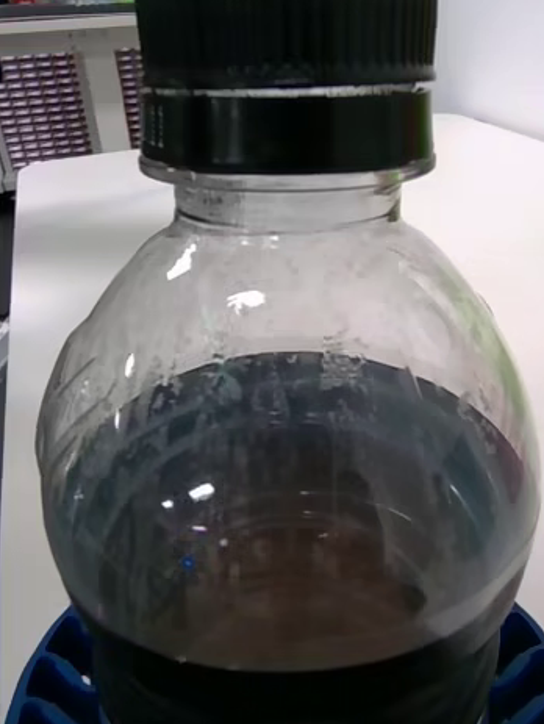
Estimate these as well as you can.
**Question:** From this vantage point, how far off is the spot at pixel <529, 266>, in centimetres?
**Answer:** 43.0cm.

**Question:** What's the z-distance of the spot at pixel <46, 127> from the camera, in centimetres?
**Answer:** 301.6cm.

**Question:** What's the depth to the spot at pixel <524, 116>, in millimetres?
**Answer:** 763mm.

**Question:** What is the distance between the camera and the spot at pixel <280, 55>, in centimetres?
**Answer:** 6.7cm.

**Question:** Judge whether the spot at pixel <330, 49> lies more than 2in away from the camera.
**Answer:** Yes.

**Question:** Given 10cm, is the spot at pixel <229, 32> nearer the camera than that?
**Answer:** Yes.

